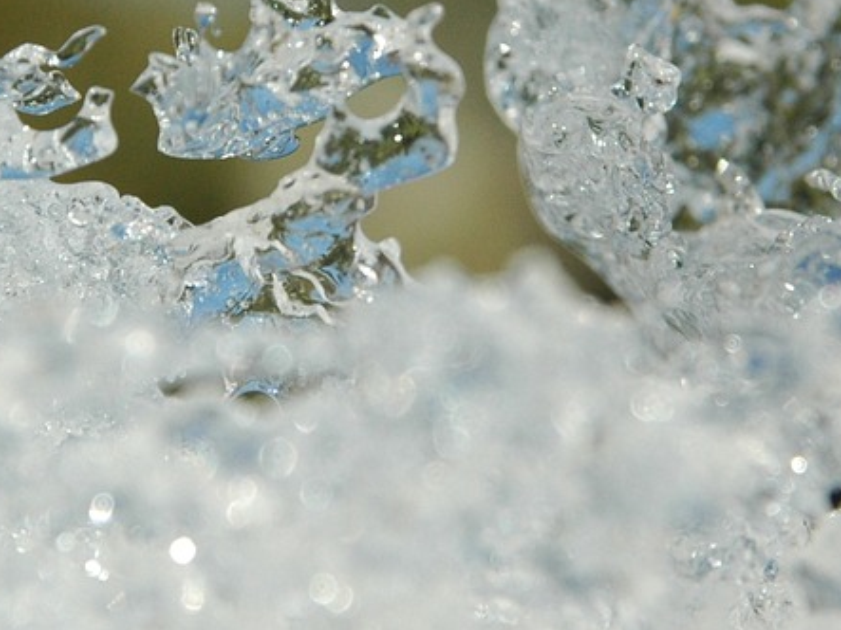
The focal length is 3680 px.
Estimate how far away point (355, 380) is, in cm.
13.6
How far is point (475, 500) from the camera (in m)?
0.14
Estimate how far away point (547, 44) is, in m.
0.20
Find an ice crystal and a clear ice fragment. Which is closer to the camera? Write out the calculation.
Ice crystal: at (272, 122), depth ≈ 19.4 cm
Clear ice fragment: at (792, 74), depth ≈ 21.9 cm
Depths: 19.4 < 21.9
Closer: ice crystal
